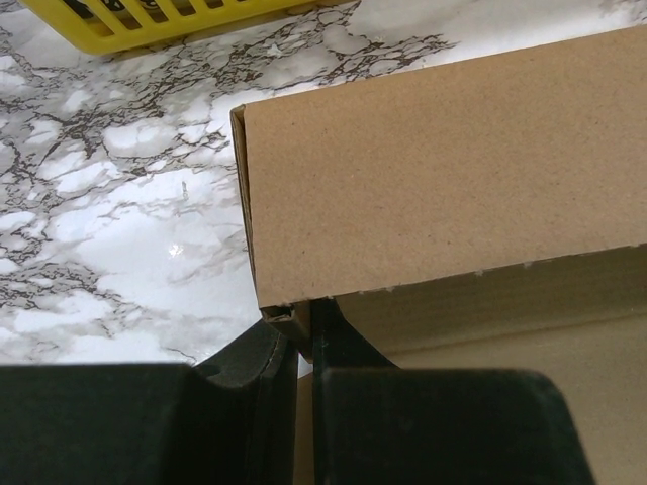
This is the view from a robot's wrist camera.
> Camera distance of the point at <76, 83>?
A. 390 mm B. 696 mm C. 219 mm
C. 219 mm
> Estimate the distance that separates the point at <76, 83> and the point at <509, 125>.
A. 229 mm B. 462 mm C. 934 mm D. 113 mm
A. 229 mm
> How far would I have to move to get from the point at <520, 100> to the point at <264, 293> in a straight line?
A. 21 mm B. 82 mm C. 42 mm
B. 82 mm
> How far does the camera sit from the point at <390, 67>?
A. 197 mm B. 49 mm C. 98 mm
A. 197 mm
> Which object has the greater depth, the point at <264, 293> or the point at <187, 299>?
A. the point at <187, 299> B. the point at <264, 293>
A. the point at <187, 299>
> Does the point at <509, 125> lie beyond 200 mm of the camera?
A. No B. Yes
A. No
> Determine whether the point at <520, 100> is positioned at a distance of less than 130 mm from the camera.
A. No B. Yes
B. Yes
